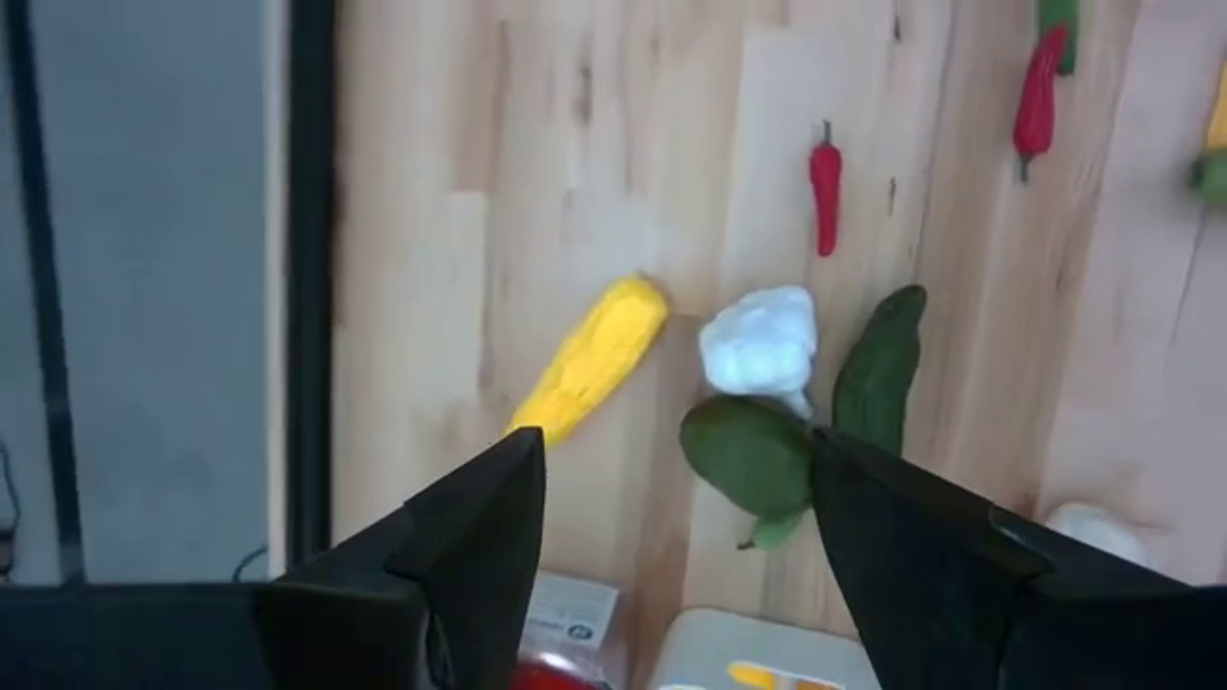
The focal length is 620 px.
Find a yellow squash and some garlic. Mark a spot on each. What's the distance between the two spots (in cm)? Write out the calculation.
Yellow squash: pixel (606, 344), depth ~ 30.8 cm
Garlic: pixel (760, 336), depth ~ 28.4 cm
Gap across the image ~ 7.1 cm
Depth gap = 30.8 - 28.4 = 2.4 cm
Distance = sqrt(gap across the image**2 + depth gap**2) = sqrt(7.1**2 + 2.4**2) = 7.5 cm
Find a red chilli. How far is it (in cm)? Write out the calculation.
Position in the image: (825, 156)
Edge pixels: (825, 121), (825, 255)
Size in pixels = 255 - 121 = 134 px
Real size ~ 6.7 cm
Distance = focal length * real size / size in pixels = 620 * 6.7 / 134 = 31.0 cm
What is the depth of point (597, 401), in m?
0.324
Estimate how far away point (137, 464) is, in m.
1.449
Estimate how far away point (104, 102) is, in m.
1.319
